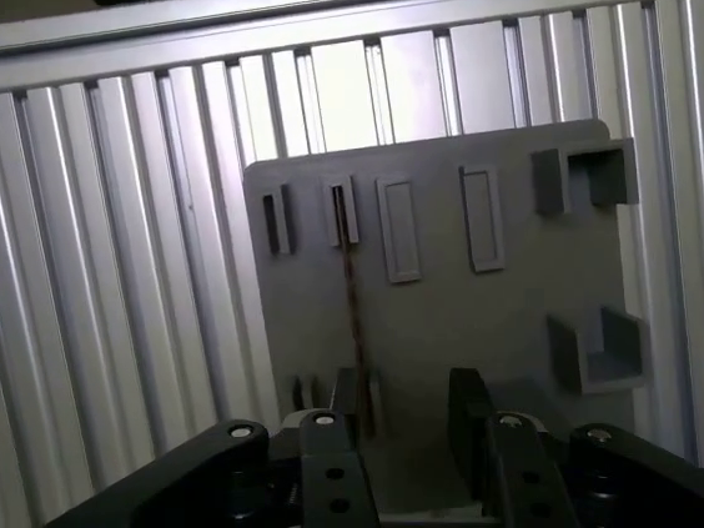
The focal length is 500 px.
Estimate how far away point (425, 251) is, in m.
0.276
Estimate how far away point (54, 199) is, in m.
0.278
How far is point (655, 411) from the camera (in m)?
0.297
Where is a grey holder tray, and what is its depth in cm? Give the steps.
Location: (484, 240)
Edges: (269, 346), (623, 299)
Apparent size = √((623 − 269)² + (346 − 299)²) = 357 px
Actual size ≈ 20.5 cm
Distance = focal length × actual size ÷ apparent size = 500 × 20.5 ÷ 357 = 28.7 cm
